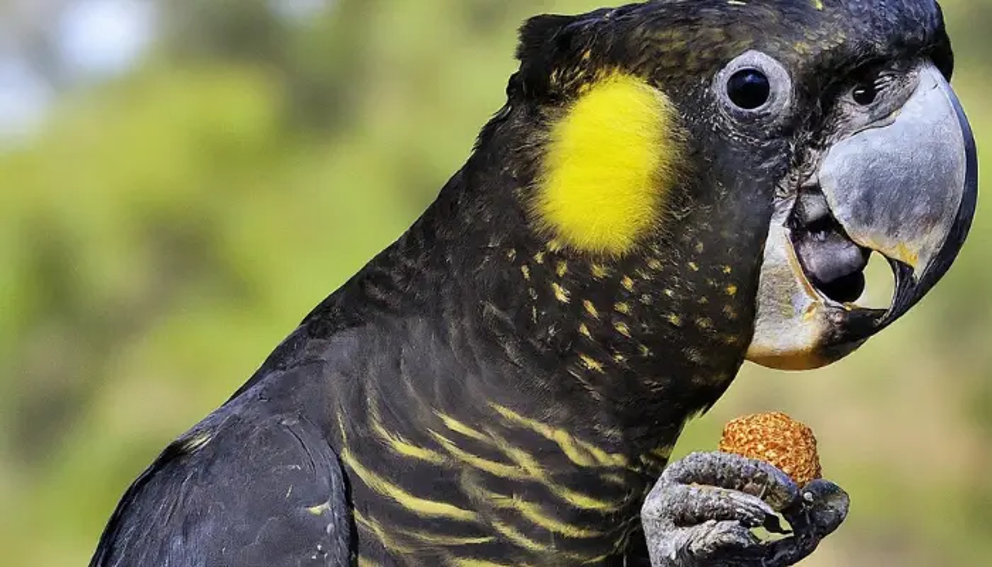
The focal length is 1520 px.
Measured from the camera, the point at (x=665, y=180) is 294 mm away.
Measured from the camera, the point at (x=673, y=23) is 294 mm away.
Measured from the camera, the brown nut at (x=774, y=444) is 303 mm away.
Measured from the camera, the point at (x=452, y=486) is 304 mm away.
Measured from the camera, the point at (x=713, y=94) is 291 mm away.
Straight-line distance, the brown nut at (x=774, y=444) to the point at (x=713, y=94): 71 mm.
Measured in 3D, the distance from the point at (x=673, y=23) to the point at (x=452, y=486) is 101 mm.
